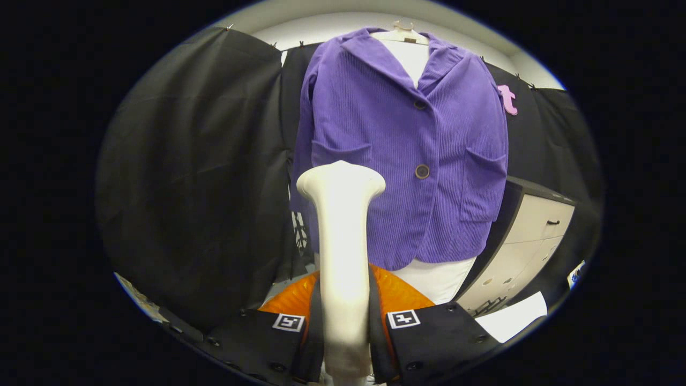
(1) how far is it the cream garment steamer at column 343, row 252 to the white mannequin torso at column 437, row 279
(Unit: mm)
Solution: 309 mm
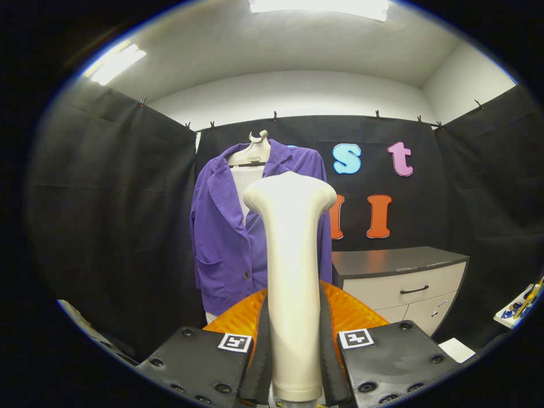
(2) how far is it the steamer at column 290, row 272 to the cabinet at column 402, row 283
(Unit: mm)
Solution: 549 mm
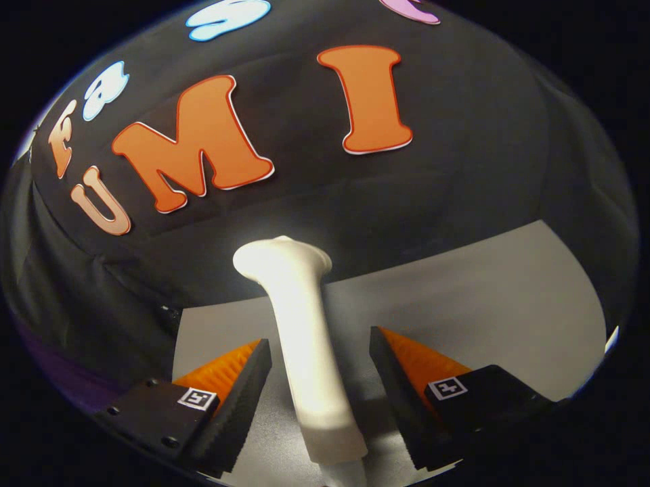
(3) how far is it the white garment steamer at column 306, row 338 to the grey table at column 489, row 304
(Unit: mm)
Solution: 175 mm
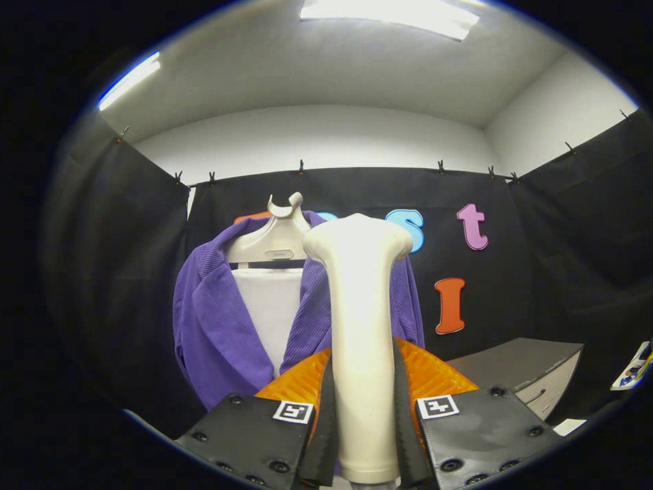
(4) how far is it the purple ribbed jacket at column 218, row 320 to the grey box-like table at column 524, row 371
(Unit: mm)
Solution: 726 mm
